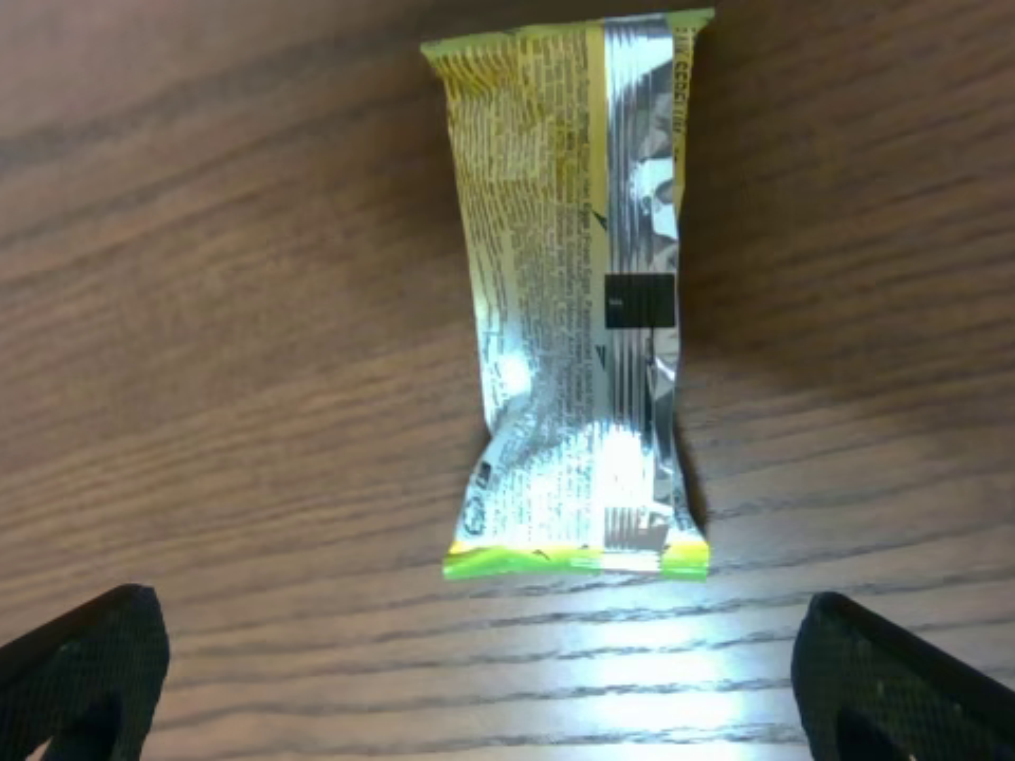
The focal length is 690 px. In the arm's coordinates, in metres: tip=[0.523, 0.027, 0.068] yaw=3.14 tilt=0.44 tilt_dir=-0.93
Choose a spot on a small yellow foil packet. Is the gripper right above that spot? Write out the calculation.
Small yellow foil packet: pixel (569, 91)
Where the gripper would land: (534, 522)
Offset right in the image: about 0.006 m
Offset up in the image: about 0.084 m
Image right, in the arm's axes = (cos(yaw), sin(yaw)) = (cos(3.14), sin(3.14)) = (-1.000, 0.002)
Image up, in the arm's axes = (-sin(yaw), cos(yaw)) = (-0.002, -1.000)
Move = offset right * image right + offset up * image up = 0.006 * (-1.000, 0.002) + 0.084 * (-0.002, -1.000) = (-0.006, -0.084) m
Goal = tip + move = (0.523, 0.027) + (-0.006, -0.084) = (0.517, -0.057) m
Length of the move = sqrt((-0.006)^2 + (-0.084)^2) = 0.084 m
Lined up (within 0.02 m)? 0.084 >= 0.02, so no
